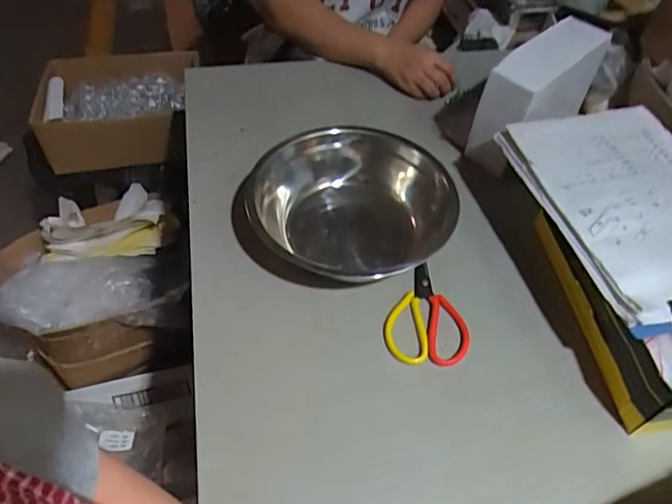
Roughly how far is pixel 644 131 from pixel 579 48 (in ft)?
0.562

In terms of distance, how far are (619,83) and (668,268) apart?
454 mm

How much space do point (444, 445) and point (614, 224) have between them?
30.3 centimetres

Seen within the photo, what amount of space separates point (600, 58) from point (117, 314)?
0.911 m

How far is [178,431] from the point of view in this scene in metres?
1.103

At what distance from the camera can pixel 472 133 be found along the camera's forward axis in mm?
773

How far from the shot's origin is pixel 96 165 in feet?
3.568

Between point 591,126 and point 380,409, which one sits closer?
point 380,409

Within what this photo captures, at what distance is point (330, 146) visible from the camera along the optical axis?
72.9 cm

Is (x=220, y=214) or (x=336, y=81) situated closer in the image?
(x=220, y=214)

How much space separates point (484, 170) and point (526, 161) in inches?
6.25

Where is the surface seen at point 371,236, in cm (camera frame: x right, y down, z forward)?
(4.6, -2.1, 69.1)

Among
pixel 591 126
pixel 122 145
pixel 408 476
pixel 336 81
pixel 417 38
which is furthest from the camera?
pixel 417 38

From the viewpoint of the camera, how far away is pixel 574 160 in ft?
2.135

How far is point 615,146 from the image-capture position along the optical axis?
0.674 meters

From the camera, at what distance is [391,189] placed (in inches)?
26.65

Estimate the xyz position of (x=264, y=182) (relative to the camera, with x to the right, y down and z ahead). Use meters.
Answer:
(-0.094, -0.091, 0.707)

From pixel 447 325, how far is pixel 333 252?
0.182 metres

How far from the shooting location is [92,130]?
103.8 centimetres

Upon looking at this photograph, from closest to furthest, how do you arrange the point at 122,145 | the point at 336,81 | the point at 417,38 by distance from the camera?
the point at 336,81 < the point at 122,145 < the point at 417,38

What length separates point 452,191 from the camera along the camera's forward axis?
613 millimetres

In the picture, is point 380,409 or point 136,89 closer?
point 380,409

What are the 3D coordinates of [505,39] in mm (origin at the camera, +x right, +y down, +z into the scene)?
(395, -496, 1220)
